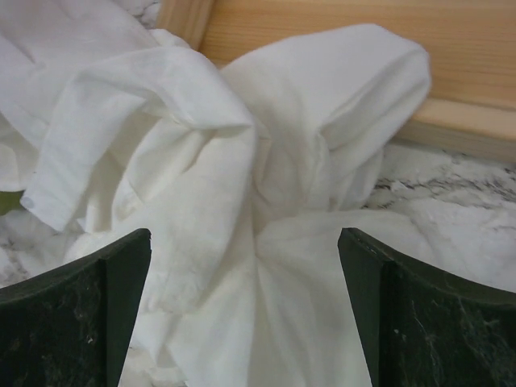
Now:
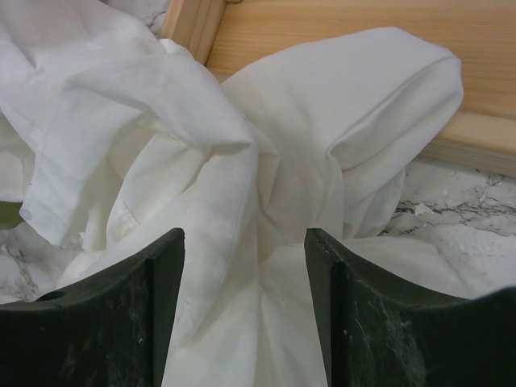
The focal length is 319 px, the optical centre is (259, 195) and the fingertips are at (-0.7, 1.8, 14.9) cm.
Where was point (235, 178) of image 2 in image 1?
[236, 156]
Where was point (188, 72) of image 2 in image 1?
[192, 61]
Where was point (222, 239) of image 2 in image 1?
[224, 213]
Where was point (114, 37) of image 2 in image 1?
[106, 30]
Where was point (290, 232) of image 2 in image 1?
[281, 208]
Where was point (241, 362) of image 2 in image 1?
[241, 322]
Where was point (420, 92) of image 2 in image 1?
[395, 80]
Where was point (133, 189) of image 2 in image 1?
[138, 170]
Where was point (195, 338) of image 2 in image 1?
[198, 303]
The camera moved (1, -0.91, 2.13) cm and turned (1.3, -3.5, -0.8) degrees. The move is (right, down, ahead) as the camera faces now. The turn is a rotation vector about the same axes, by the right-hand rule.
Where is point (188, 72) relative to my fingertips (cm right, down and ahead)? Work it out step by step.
Same point in image 1: (192, 61)
Lens distortion: small
Without the rotation = (192, 61) rotated by (-1.3, 3.5, 0.8) degrees = (214, 70)
Parallax in x = 214 - 188 = 26 px
Pixels from centre = 214 - 259 = -45 px
Depth = (focal length × move right - pixels from centre × move ahead) / parallax = (319 × 1 - (-45) × 2.13) / 26 = (319 - (-95.85)) / 26 = 414.85 / 26 = 16.0 cm
Right of the camera = (x - centre x) × depth / focal length = (188 - 259) × 16.0 / 319 = -3.6 cm
Down from the camera = (y - centre y) × depth / focal length = (72 - 195) × 16.0 / 319 = -6.2 cm
From the fingertips = (right, down, depth) - fingertips = (-3.6, -6.2, 16.0) - (-0.7, 1.8, 14.9) = (-2.9, -8.0, 1.1) cm
Between the fingers? no
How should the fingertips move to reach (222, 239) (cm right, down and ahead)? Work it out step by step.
Same point in image 1: (224, 213)
Lens distortion: small
Without the rotation = (224, 213) rotated by (-1.3, 3.5, 0.8) degrees = (243, 220)
Parallax in x = 243 - 222 = 21 px
Pixels from centre = 243 - 259 = -16 px
Depth = (focal length × move right - pixels from centre × move ahead) / parallax = (319 × 1 - (-16) × 2.13) / 21 = (319 - (-34.08)) / 21 = 353.08 / 21 = 16.8 cm
Right of the camera = (x - centre x) × depth / focal length = (222 - 259) × 16.8 / 319 = -1.9 cm
Down from the camera = (y - centre y) × depth / focal length = (239 - 195) × 16.8 / 319 = 2.3 cm
From the fingertips = (right, down, depth) - fingertips = (-1.9, 2.3, 16.8) - (-0.7, 1.8, 14.9) = (-1.2, 0.5, 1.9) cm
Between the fingers? no
